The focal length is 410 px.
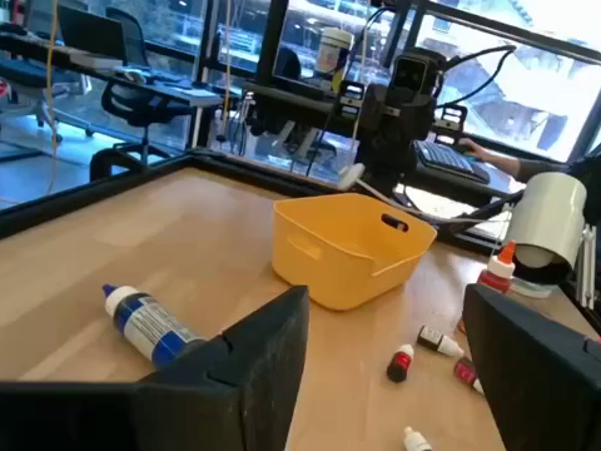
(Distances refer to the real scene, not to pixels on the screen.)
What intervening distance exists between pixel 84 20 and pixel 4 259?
2.212m

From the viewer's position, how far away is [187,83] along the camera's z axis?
2.250 metres

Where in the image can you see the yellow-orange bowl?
(349,251)

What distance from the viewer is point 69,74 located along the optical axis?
3.369 m

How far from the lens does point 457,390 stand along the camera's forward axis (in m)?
0.357

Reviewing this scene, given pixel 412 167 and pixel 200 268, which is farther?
pixel 412 167

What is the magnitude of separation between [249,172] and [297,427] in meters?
0.566

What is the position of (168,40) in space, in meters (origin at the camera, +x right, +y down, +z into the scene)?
(-1.038, -1.467, 3.334)

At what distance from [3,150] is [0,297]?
9.950ft

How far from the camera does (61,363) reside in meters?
0.288

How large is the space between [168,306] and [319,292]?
151mm

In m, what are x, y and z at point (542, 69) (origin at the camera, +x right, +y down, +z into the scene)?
(1.881, -1.214, 2.968)

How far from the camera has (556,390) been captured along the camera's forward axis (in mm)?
61

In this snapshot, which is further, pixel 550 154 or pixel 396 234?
pixel 550 154

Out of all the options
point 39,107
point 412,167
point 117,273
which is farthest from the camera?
point 39,107

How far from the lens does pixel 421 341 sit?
0.415 m

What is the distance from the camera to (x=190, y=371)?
62mm

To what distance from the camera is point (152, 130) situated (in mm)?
3247
